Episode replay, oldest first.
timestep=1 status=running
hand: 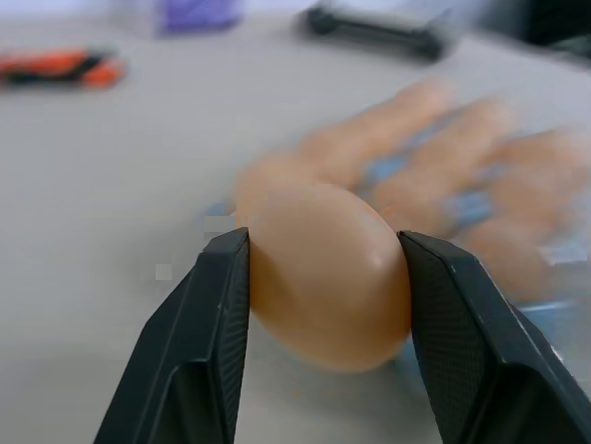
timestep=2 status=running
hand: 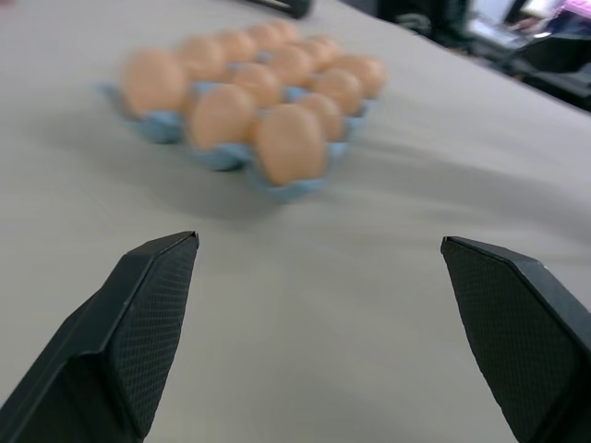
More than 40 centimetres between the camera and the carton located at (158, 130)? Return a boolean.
False
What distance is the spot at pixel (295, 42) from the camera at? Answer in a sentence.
The camera sees the spot at pixel (295, 42) at a depth of 31.4 centimetres.
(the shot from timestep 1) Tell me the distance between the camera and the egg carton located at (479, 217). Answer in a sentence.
The distance from the camera to the egg carton located at (479, 217) comes out to 18.1 centimetres.
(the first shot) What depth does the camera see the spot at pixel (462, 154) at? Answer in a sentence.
The image puts the spot at pixel (462, 154) at a depth of 22.4 centimetres.
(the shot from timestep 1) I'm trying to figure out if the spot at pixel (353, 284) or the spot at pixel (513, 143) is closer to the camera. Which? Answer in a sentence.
Checking the spot at pixel (353, 284) against the spot at pixel (513, 143), the one with less depth is the spot at pixel (353, 284).
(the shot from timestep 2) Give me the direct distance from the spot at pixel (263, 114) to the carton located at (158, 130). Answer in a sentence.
distance from the spot at pixel (263, 114) to the carton located at (158, 130) is roughly 6.6 centimetres
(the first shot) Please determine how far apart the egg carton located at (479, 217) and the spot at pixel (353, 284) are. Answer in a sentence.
The Euclidean distance from the egg carton located at (479, 217) to the spot at pixel (353, 284) measures 12.1 centimetres.
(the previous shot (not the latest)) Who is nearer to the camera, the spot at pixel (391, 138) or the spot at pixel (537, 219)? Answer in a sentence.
In the depth comparison of the spot at pixel (391, 138) and the spot at pixel (537, 219), the closer one is the spot at pixel (537, 219).
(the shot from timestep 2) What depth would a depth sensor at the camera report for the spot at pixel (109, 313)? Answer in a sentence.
Relative to the camera, the spot at pixel (109, 313) sits at a depth of 6.1 centimetres.
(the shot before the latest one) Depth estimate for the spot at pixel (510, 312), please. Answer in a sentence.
Measured from the camera, the spot at pixel (510, 312) is 6.5 centimetres away.
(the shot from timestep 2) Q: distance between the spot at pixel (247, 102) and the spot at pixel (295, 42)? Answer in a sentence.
Between the spot at pixel (247, 102) and the spot at pixel (295, 42), the distance is 15.1 centimetres.
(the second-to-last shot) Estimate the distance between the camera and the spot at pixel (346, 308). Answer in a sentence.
Relative to the camera, the spot at pixel (346, 308) sits at a depth of 8.6 centimetres.
